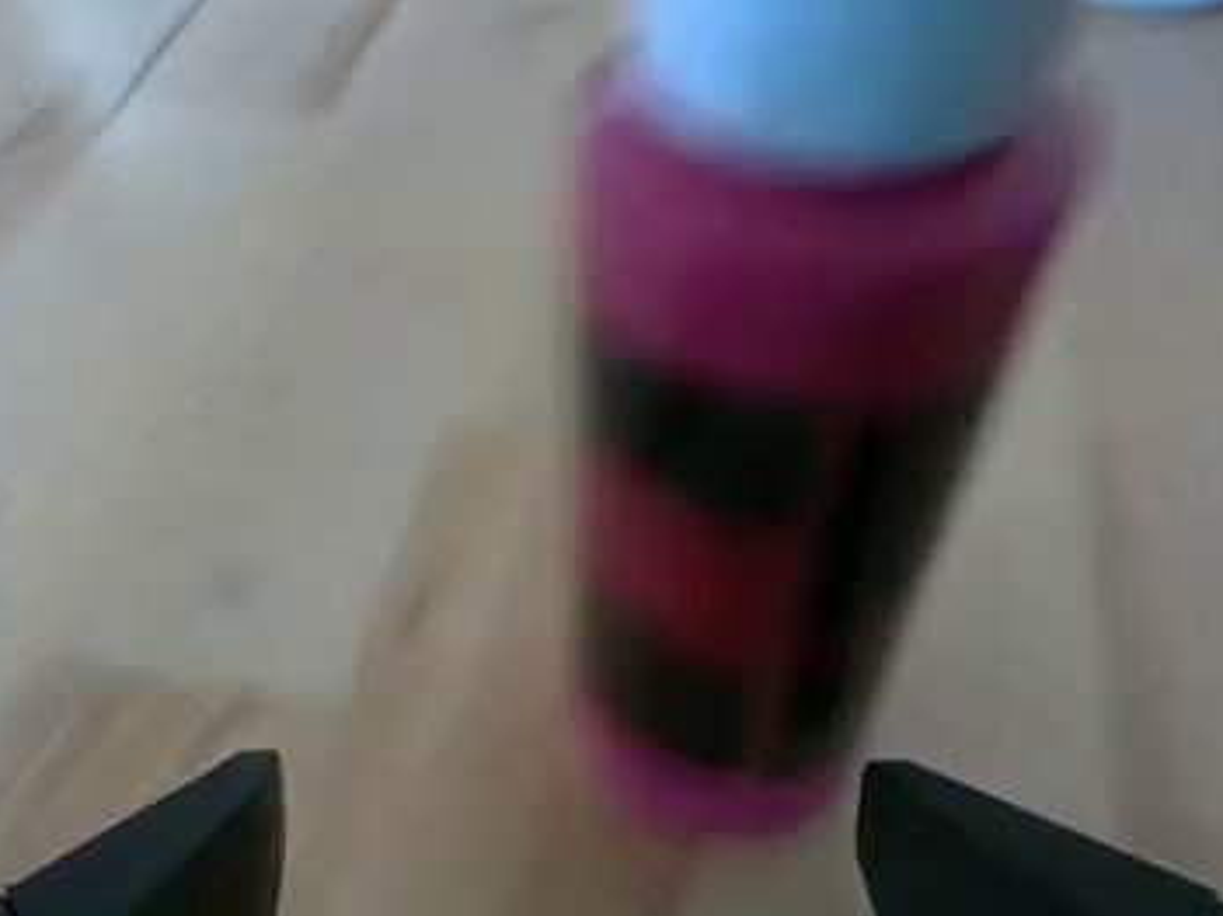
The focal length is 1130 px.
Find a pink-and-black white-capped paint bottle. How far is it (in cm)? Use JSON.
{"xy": [831, 130], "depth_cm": 6.6}
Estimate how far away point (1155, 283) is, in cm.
17.3
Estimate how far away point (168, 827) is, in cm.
8.8
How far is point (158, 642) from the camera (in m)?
0.143
